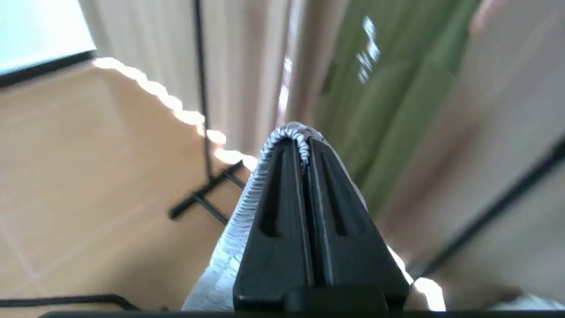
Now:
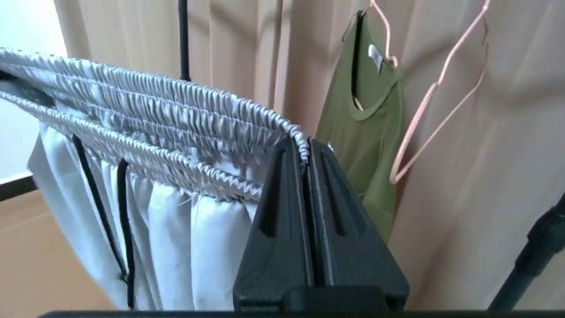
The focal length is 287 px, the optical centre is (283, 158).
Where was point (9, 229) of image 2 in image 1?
[30, 113]
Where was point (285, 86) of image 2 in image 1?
out of view
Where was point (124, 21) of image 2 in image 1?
out of view
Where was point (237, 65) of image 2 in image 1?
out of view
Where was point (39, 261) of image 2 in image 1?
[65, 144]
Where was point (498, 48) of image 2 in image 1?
out of view
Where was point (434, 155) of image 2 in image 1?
[489, 41]
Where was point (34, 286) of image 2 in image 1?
[66, 165]
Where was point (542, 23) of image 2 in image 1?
out of view
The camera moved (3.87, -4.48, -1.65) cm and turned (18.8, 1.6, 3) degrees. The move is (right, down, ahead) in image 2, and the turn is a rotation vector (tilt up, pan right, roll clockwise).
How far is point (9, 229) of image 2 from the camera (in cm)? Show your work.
Match in image 1: (30, 113)
Lens distortion: too large to triangulate
Depth ≈ 123.9 cm
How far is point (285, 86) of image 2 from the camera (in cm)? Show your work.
Match in image 1: out of view, so can't triangulate
Depth ≈ 69.9 cm
